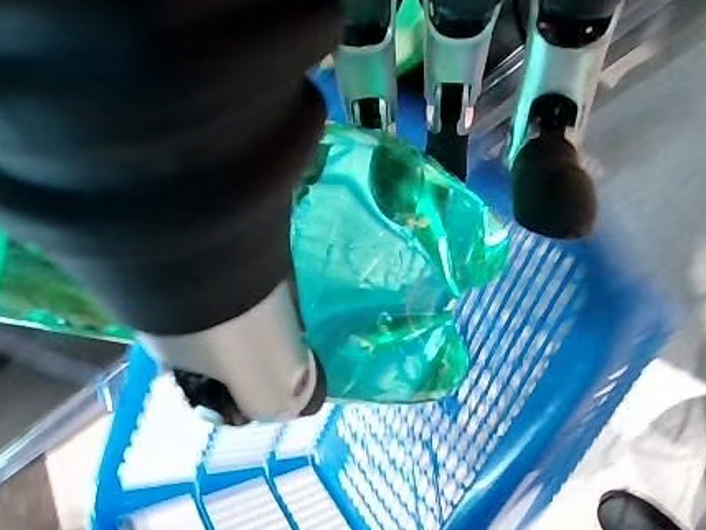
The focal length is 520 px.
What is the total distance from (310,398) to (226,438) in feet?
1.147

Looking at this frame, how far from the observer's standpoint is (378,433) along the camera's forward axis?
474mm

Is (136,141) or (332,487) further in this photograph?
(332,487)

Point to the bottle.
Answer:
(376, 253)

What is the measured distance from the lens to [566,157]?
136mm

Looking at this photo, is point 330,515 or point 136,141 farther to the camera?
point 330,515

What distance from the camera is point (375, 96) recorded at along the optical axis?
168 millimetres

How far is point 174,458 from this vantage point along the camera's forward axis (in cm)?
40.1

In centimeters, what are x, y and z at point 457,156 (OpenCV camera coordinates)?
(3.7, -3.8, 18.2)

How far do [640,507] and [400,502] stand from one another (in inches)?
11.76

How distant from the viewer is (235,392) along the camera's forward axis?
8.8cm

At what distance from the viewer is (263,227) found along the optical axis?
6.4cm

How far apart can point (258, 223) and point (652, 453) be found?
0.644m

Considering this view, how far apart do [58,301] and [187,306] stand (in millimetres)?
52

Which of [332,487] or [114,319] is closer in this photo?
[114,319]

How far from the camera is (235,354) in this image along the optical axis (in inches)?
3.16

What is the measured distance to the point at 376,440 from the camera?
0.474 metres

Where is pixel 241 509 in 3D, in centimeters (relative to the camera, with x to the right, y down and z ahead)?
(-9.1, 20.1, 42.8)
